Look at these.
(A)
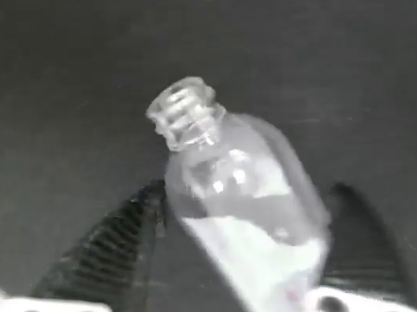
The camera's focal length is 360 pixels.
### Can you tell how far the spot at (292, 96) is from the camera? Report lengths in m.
From the viewpoint of this photo, the spot at (292, 96) is 0.126 metres away.

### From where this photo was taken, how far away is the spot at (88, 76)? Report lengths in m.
The estimated depth of the spot at (88, 76) from the camera is 0.116 metres.

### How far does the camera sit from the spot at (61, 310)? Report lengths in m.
Measured from the camera, the spot at (61, 310) is 0.076 metres away.

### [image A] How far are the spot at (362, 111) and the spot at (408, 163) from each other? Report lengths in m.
The 3D distance between the spot at (362, 111) and the spot at (408, 163) comes to 0.034 metres.

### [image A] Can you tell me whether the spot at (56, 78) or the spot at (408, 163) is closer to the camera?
The nearer to the camera, of the spot at (56, 78) and the spot at (408, 163), is the spot at (56, 78).

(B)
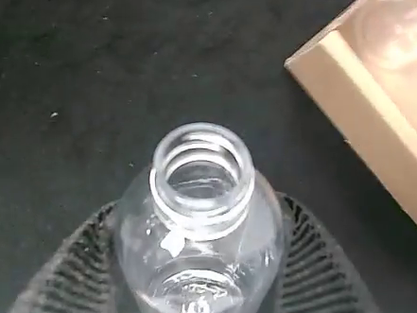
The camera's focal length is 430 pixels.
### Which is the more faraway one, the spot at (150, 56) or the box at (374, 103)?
When the spot at (150, 56) and the box at (374, 103) are compared by camera distance, the farther is the spot at (150, 56).

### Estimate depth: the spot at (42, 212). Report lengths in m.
Relative to the camera, the spot at (42, 212) sits at a depth of 0.204 metres.

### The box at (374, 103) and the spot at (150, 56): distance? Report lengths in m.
As the crow flies, the box at (374, 103) to the spot at (150, 56) is 0.106 metres.

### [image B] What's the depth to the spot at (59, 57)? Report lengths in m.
The range from the camera to the spot at (59, 57) is 0.203 metres.

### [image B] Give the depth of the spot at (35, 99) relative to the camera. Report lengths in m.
The camera's distance to the spot at (35, 99) comes out to 0.202 metres.

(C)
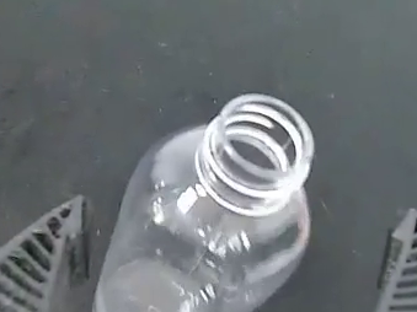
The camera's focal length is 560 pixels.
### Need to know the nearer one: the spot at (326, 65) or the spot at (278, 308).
From the camera's viewpoint, the closer of the spot at (326, 65) and the spot at (278, 308) is the spot at (278, 308).

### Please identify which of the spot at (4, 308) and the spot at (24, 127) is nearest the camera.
Measured from the camera, the closer of the spot at (4, 308) and the spot at (24, 127) is the spot at (4, 308).

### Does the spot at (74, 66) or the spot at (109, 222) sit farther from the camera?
Of the spot at (74, 66) and the spot at (109, 222), the more remote from the camera is the spot at (74, 66).

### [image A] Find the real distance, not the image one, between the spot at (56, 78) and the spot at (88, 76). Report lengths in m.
Taking depth into account, the spot at (56, 78) and the spot at (88, 76) are 0.010 metres apart.

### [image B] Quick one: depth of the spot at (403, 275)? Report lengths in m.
Relative to the camera, the spot at (403, 275) sits at a depth of 0.226 metres.

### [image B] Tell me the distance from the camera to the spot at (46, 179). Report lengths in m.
Along the camera's viewing axis, the spot at (46, 179) is 0.204 metres out.

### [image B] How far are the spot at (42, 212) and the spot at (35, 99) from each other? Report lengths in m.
Taking depth into account, the spot at (42, 212) and the spot at (35, 99) are 0.053 metres apart.

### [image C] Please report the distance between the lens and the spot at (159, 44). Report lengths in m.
The estimated depth of the spot at (159, 44) from the camera is 0.245 metres.

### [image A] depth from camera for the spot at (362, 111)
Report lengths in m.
The estimated depth of the spot at (362, 111) from the camera is 0.132 metres.

